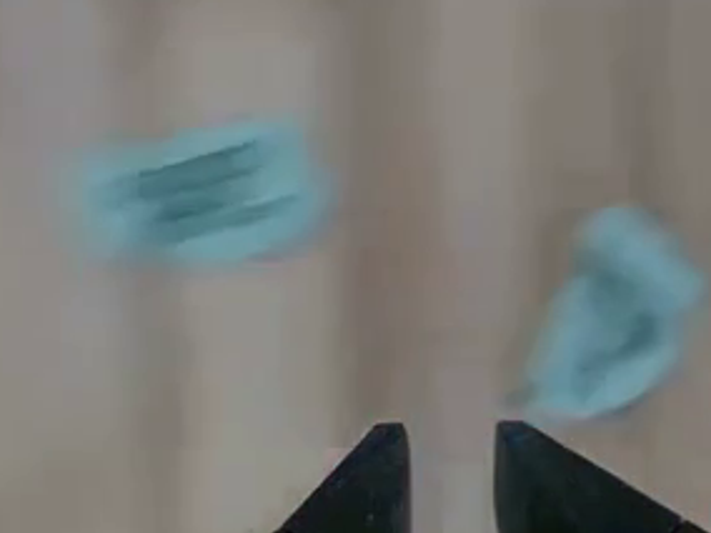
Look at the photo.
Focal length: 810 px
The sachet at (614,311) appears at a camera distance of 7.4 in.
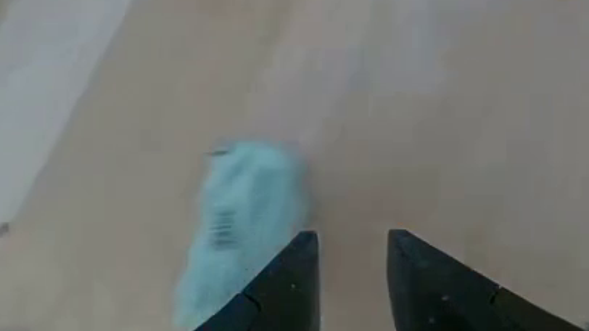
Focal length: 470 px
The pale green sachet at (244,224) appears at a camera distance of 5.3 in.
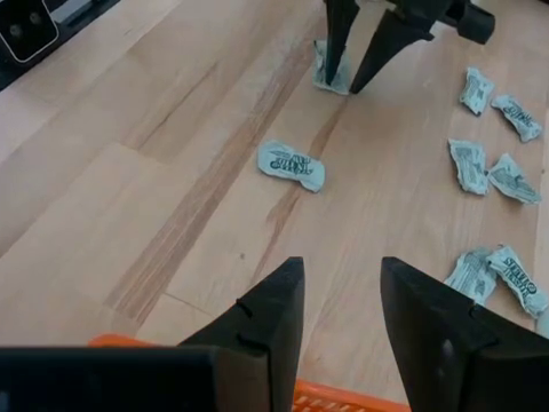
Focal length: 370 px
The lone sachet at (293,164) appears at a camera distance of 11.2 in.
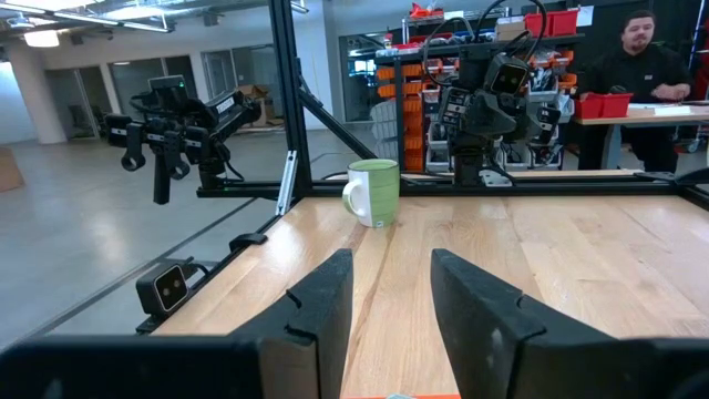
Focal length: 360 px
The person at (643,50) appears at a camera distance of 79.0 in.
